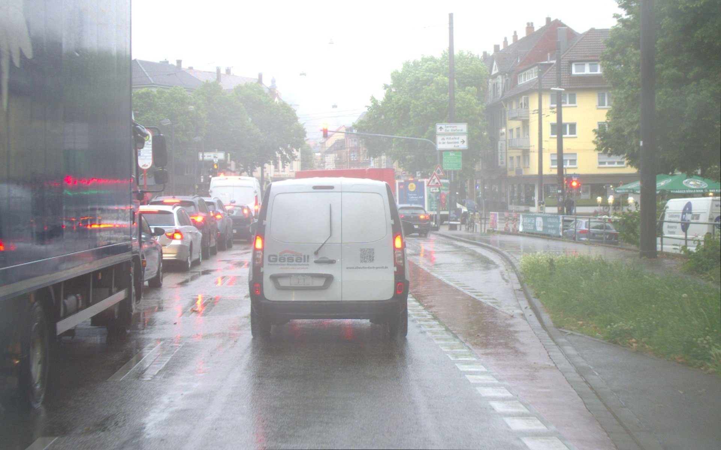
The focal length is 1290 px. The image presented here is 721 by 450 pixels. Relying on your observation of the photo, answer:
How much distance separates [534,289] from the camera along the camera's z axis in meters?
22.2

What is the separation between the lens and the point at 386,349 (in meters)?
13.5

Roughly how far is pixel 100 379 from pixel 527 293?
1531 centimetres

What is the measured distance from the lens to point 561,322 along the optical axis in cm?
1577

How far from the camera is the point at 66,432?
6.74 meters

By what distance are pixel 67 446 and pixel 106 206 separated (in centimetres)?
126

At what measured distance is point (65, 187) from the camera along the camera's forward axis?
678cm

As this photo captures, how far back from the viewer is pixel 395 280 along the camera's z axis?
13496mm

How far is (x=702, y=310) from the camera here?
44.0 feet

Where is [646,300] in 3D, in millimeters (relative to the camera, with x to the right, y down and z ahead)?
(3141, 872, 14032)

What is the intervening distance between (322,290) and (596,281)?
18.3 feet

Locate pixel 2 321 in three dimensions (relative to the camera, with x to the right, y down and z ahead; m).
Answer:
(-1.84, 0.52, 6.64)

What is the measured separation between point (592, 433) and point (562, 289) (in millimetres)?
10615

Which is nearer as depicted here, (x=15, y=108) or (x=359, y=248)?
(x=15, y=108)

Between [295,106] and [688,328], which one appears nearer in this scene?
[688,328]

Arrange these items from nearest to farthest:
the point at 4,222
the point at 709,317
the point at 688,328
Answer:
the point at 4,222
the point at 688,328
the point at 709,317

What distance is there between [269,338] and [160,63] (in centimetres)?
706

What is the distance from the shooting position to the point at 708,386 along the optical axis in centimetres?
1033

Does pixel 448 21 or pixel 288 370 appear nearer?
pixel 288 370

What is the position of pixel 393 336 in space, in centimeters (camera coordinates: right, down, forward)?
(38, 122, 1355)

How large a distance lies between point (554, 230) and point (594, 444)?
132ft

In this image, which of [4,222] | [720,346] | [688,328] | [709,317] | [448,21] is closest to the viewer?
[4,222]

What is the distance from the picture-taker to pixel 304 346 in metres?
13.5
